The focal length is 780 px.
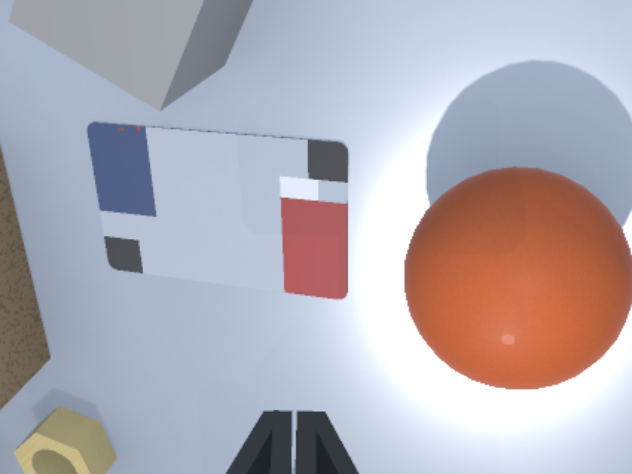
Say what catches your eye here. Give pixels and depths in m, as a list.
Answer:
- ball (519, 278): 0.173 m
- card (223, 207): 0.248 m
- nut (72, 443): 0.298 m

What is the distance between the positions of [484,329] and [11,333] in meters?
0.177

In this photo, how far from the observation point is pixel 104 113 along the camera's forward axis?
0.804 feet

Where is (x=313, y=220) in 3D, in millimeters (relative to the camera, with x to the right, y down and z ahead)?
(-1, -5, 241)

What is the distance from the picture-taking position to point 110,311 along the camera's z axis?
0.282 m

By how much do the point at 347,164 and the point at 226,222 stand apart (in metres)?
0.046

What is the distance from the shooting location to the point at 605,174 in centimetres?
21.1

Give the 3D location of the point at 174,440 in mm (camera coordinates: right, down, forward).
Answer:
(-56, 80, 304)

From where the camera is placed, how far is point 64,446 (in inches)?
11.70

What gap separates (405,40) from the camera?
0.209 meters

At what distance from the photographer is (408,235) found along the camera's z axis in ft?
0.772

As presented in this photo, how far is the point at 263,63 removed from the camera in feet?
0.732

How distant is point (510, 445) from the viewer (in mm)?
260
